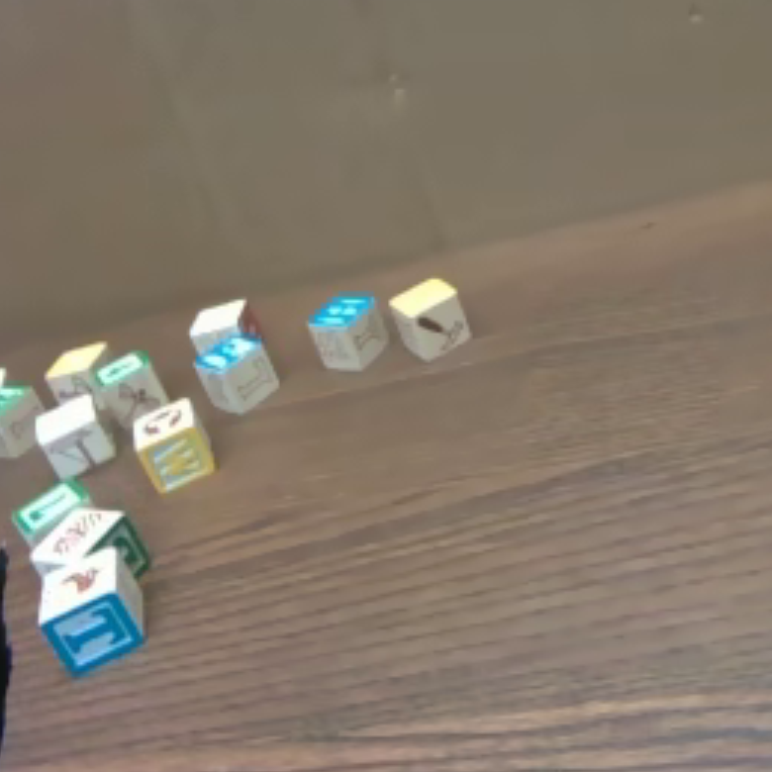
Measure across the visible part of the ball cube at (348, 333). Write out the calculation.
Physical span ≈ 4.2 cm
Opposite edges: (334, 297), (362, 366)
Span in pixels = √((362 - 334)² + (366 - 297)²) = 74 px
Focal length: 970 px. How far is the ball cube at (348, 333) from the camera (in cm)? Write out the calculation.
Distance from the camera = focal length · physical span / span in pixels = 970 · 4.2 / 74 = 55.1 cm
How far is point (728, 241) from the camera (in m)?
0.56
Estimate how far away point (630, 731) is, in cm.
29.0
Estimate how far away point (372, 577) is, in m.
0.38
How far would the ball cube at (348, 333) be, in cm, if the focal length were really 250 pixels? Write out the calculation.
Distance from the camera = focal length · physical span / span in pixels = 250 · 4.2 / 74 = 14.2 cm
